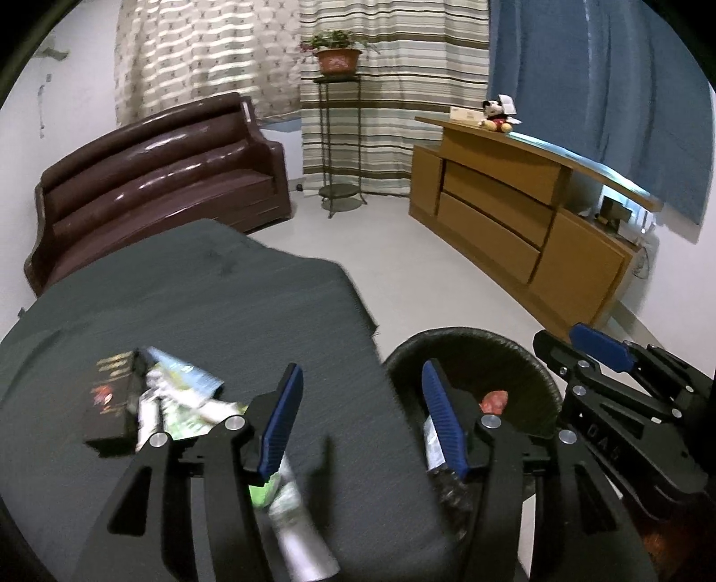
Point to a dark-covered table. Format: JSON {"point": [179, 291]}
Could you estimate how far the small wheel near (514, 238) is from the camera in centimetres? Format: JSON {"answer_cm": null}
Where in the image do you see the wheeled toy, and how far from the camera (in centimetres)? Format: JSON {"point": null, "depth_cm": null}
